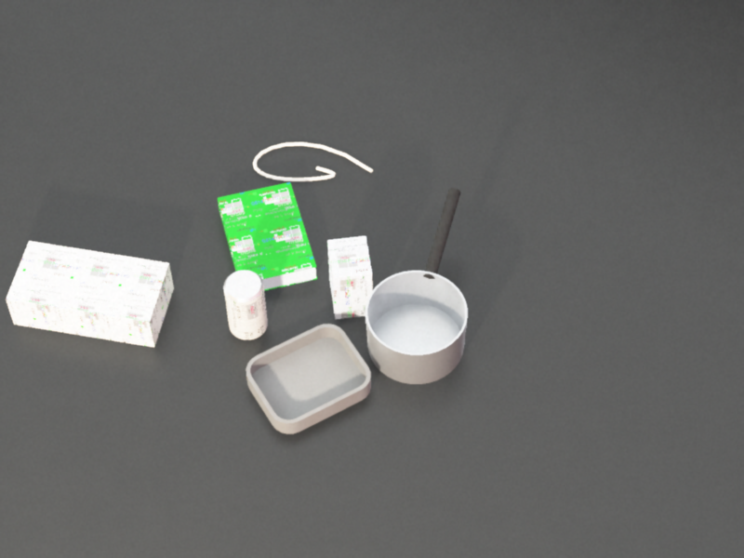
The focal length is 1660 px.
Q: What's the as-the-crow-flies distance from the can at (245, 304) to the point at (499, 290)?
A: 0.46 m
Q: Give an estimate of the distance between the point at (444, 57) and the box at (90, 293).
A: 0.87 m
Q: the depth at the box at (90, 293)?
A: 2.82 m
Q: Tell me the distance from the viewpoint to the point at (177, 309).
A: 2.89 m
